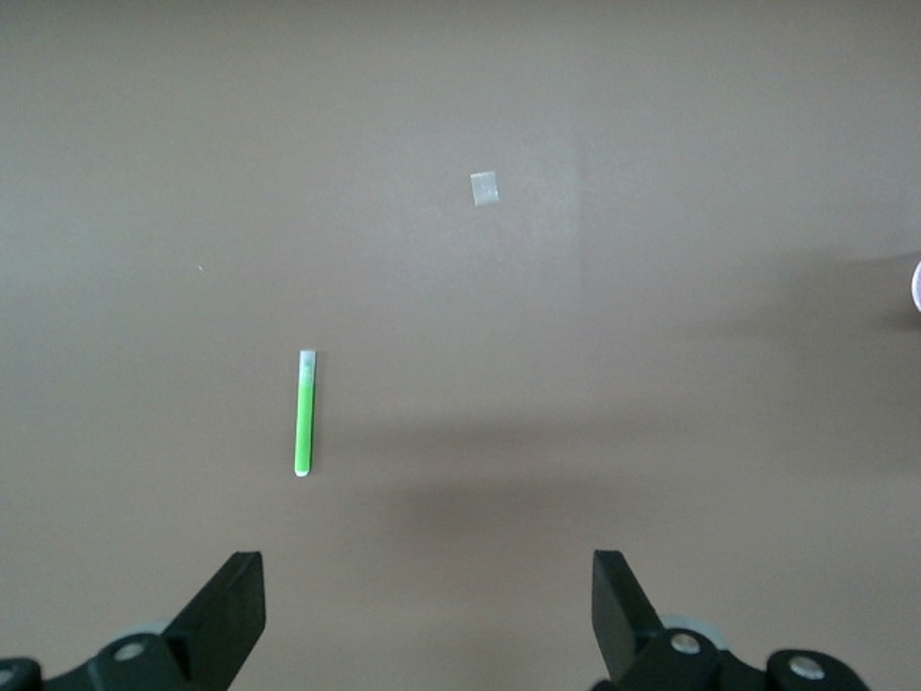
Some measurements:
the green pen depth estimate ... 578 mm
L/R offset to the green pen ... left: 159 mm
